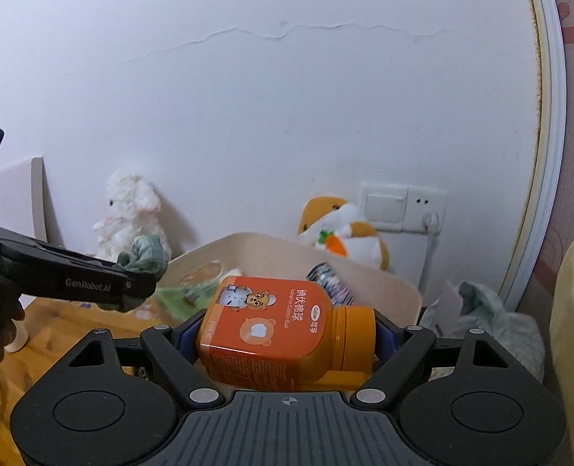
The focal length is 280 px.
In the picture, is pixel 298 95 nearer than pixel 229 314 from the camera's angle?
No

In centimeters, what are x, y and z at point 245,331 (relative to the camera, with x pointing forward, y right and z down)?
(9.7, -1.5, 3.5)

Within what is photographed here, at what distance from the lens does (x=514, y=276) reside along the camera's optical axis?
49.1 cm

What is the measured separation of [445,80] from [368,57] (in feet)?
0.480

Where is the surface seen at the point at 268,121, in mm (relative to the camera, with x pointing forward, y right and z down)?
(480, -33, -200)

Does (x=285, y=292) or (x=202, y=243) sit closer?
(x=285, y=292)

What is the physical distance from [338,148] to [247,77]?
0.679 feet

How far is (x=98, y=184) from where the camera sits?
0.560 meters

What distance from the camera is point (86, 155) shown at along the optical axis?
53.0 cm

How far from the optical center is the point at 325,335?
95mm

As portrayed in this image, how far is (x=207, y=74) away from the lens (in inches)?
17.66

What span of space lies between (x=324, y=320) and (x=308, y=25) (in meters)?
0.494

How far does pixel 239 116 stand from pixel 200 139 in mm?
88

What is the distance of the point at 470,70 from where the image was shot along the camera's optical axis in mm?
380

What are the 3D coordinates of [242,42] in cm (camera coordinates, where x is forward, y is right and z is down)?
(41.9, -7.9, -34.1)

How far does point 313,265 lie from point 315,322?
312mm

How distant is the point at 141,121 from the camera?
0.492 meters

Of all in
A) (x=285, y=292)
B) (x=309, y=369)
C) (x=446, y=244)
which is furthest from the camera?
(x=446, y=244)

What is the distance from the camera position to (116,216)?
0.465 meters

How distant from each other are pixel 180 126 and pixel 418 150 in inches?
17.67

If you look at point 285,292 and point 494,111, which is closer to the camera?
point 285,292

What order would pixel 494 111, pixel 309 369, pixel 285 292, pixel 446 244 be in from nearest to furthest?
pixel 309 369 < pixel 285 292 < pixel 494 111 < pixel 446 244

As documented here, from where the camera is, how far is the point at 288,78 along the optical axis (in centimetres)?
44.4
